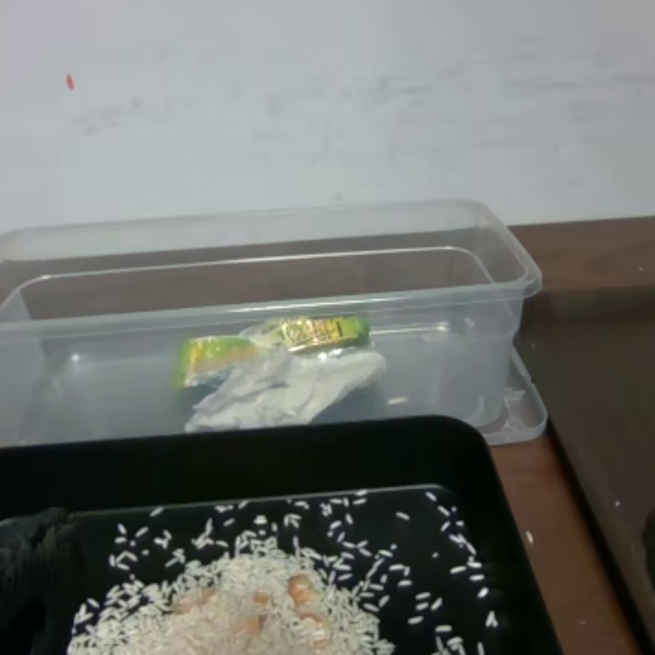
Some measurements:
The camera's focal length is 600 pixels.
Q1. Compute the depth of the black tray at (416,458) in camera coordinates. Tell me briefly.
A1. Roughly 316 millimetres from the viewpoint.

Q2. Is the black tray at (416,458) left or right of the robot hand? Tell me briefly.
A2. Should be right.

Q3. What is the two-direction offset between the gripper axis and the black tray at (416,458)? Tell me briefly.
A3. Shift 30 millimetres to the right and 130 millimetres down.

